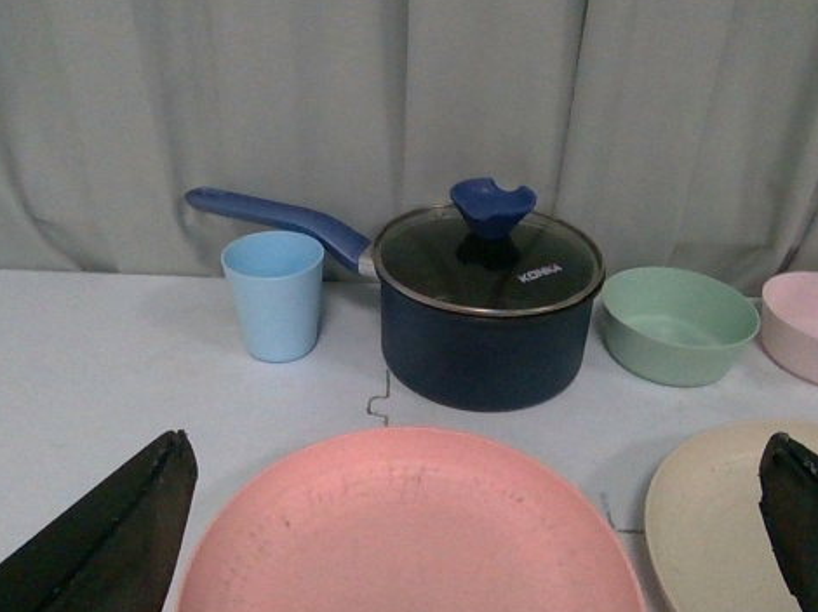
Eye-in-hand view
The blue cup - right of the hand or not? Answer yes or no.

No.

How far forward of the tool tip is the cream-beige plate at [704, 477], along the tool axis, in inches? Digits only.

9.5

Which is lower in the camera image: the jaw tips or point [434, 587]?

Point [434, 587].

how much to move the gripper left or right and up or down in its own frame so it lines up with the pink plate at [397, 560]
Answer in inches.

left: 0.4, down: 10.1

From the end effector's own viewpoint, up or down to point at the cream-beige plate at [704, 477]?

down

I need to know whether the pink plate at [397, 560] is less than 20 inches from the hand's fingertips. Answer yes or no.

Yes.

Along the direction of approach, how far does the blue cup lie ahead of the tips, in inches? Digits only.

14.5

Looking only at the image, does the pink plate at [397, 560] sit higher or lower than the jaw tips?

Lower.

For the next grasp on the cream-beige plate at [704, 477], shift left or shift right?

right

